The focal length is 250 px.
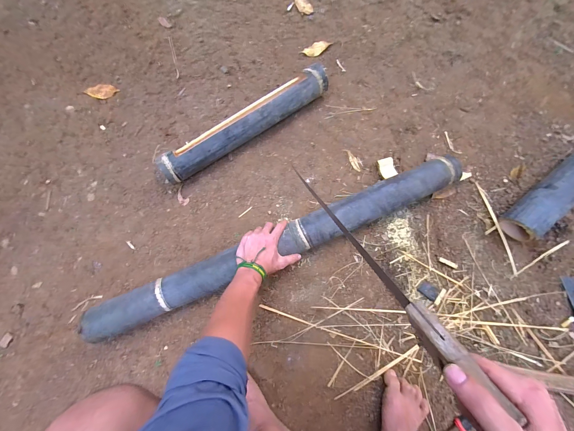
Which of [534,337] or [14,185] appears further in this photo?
[14,185]

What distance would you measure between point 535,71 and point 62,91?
4.702ft

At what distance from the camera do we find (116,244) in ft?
2.13

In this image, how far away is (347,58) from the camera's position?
75.4 centimetres

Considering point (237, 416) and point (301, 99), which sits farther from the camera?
point (301, 99)

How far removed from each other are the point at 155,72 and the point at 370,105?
26.43 inches

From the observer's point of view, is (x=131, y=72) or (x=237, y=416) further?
(x=131, y=72)

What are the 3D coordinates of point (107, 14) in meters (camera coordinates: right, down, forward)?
(-0.594, -0.666, 0.815)

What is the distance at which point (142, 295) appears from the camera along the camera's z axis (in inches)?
21.13

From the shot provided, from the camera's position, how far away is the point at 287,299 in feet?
2.04

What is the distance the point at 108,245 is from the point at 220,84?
55.3cm

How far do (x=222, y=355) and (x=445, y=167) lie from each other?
24.27 inches

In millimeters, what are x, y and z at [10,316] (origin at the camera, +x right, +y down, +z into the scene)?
(-700, 256, 624)

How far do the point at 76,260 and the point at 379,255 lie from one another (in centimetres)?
78.9

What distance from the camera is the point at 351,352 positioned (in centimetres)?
58.2

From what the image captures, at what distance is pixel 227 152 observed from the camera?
66.6cm

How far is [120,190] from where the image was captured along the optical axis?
2.254 ft

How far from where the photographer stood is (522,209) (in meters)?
0.57

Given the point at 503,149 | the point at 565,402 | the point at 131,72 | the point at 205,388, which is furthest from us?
the point at 131,72

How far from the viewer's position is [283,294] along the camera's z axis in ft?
2.05

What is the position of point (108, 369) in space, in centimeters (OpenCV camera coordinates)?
(-43.3, 37.2, 59.6)

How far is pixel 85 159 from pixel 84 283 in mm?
351

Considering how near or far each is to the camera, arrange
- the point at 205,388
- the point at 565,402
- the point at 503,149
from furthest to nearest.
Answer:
the point at 503,149, the point at 565,402, the point at 205,388
